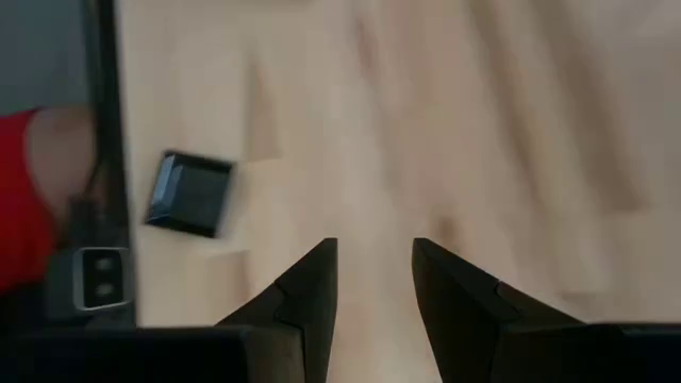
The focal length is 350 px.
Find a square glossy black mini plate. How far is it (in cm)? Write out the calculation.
Position in the image: (187, 202)
Opposite edges: (181, 230), (198, 156)
Size in the image = √((198 - 181)² + (230 - 156)²) = 76 px
Real size ≈ 6.2 cm
Depth = focal length × real size / size in the image = 350 × 6.2 / 76 = 28.6 cm
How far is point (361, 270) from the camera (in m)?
0.267
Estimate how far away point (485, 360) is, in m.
0.062
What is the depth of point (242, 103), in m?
0.299
